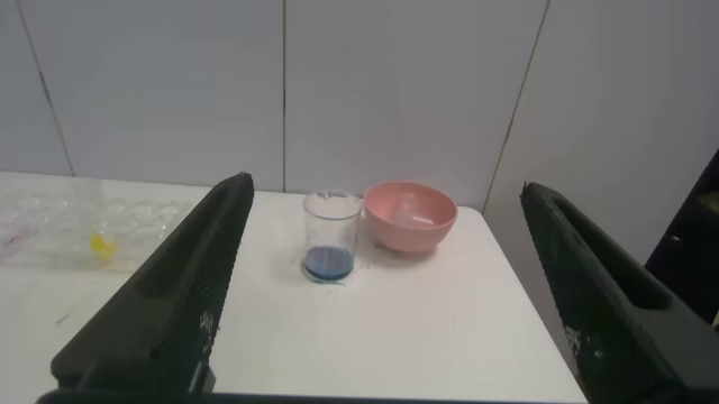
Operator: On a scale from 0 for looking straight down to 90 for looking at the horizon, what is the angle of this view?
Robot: 61 deg
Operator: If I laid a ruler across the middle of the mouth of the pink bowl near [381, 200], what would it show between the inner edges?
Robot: 14.5 cm
